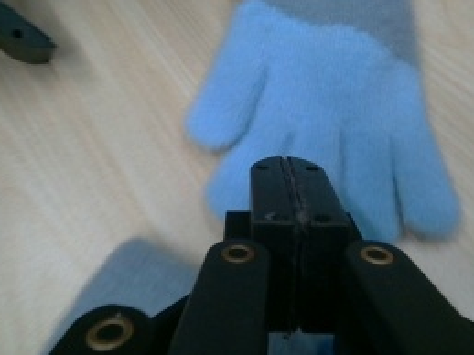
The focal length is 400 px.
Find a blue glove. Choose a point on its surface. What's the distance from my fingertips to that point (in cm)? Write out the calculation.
Where the fingertips would meet: pixel (274, 182), depth ≈ 11.2 cm
Blue glove: pixel (323, 96), depth ≈ 13.0 cm
Forward = object depth - fingertip depth = 13.0 - 11.2 = 1.8 cm
Right of the fingertips ≈ 1.7 cm
Down from the fingertips ≈ -2.7 cm
Distance = sqrt(forward^2 + right^2 + down^2) = sqrt(1.8^2 + 1.7^2 + (-2.7)^2) = 3.7 cm
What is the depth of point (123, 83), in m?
0.151
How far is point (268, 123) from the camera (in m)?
0.120
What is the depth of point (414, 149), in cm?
12.2
